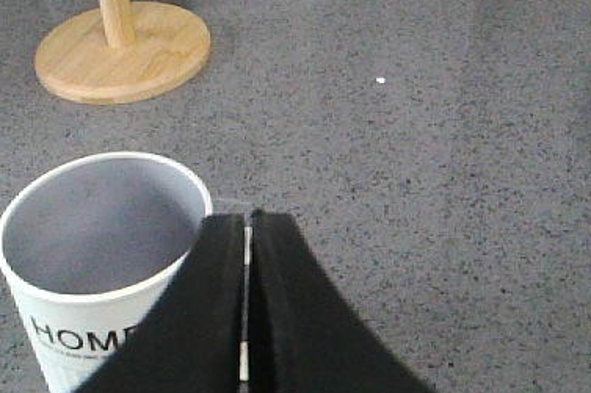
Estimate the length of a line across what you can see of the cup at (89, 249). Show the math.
True size ≈ 8.5 cm
Opposite edges: (20, 319), (177, 162)
Apparent size = √((177 − 20)² + (319 − 162)²) = 222 px
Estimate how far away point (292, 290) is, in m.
0.089
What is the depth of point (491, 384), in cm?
33.8
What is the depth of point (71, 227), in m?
0.339
